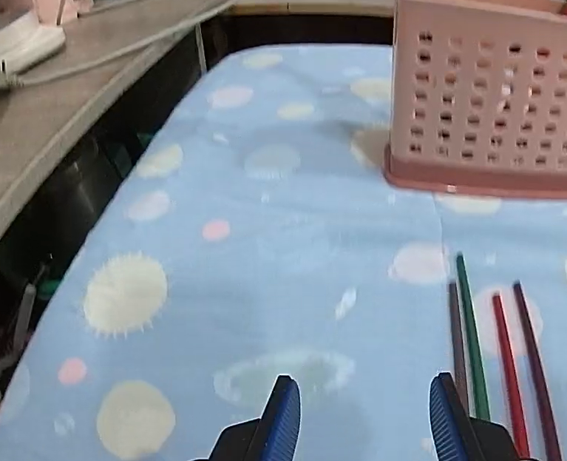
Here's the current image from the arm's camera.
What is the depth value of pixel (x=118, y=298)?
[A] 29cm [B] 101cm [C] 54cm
A
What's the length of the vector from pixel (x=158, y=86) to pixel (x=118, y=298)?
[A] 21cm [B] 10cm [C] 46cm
C
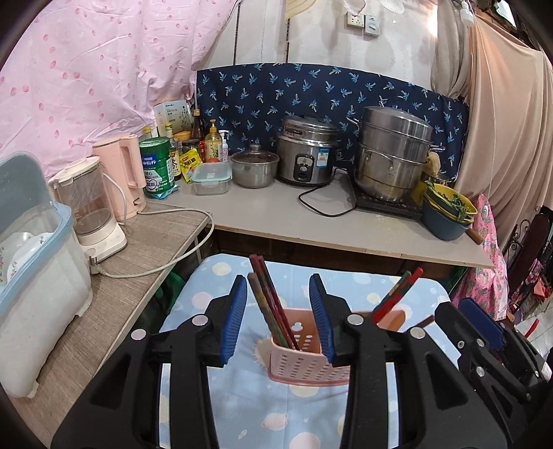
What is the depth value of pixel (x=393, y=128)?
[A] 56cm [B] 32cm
A
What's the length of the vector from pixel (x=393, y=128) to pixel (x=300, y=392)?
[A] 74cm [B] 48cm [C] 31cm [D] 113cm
A
